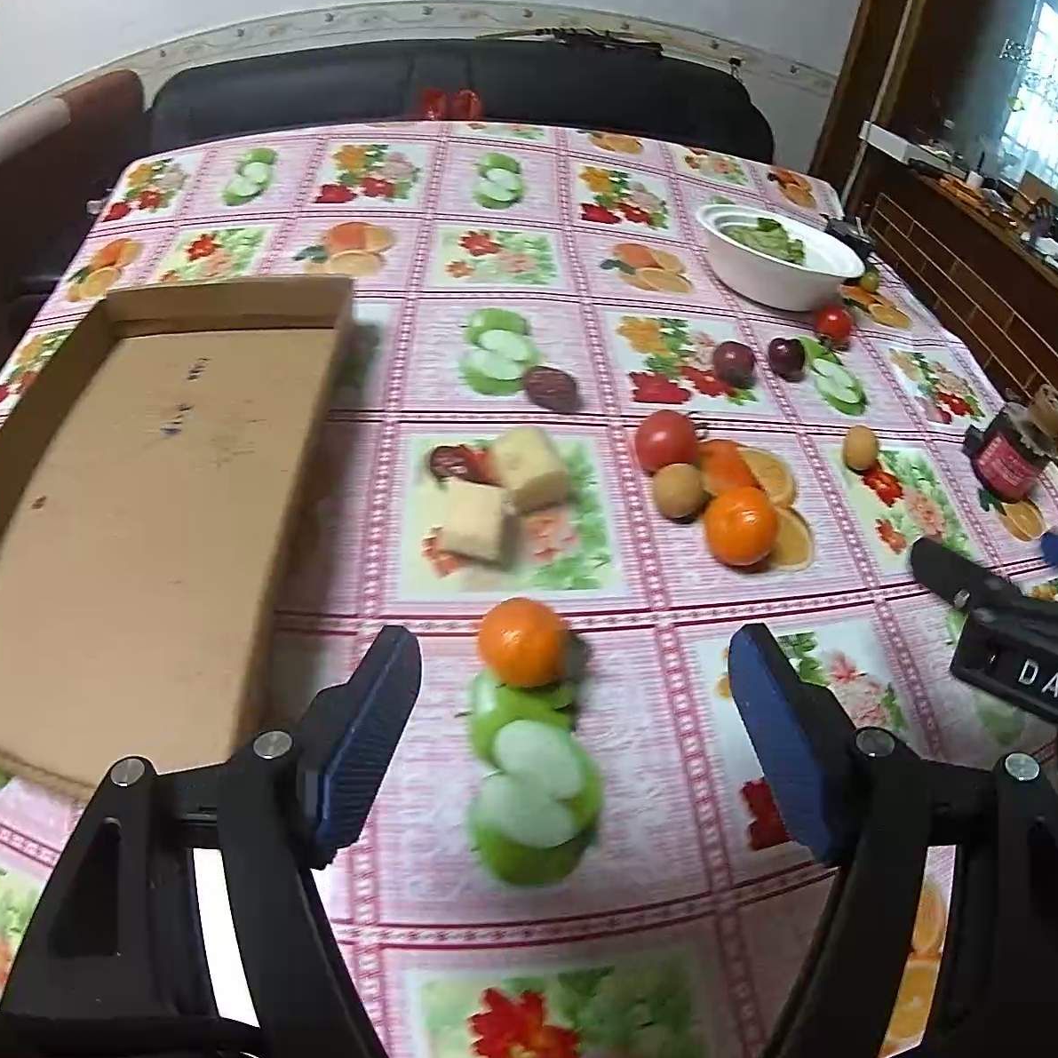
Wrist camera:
Input: Ranked by vertical place in the image, with rank 1 nearest the top edge, which of the red tomato near (x=665, y=439) or the small round orange mandarin near (x=523, y=641) has the higher-numbered rank?
Output: the small round orange mandarin
Input: If pixels are streamed from the bottom row upward, does the red tomato near (x=665, y=439) arrive after the small round orange mandarin near (x=523, y=641)?
Output: yes
Input: Which of the small round orange mandarin near (x=523, y=641) or the red tomato near (x=665, y=439) could the wrist camera touch with a longer straight move?
Output: the red tomato
Input: If the two were slid sideways, each keeping its distance from the camera, until they overlapped in the picture, which of the red tomato near (x=665, y=439) or the small round orange mandarin near (x=523, y=641) would be on top?
Output: the small round orange mandarin
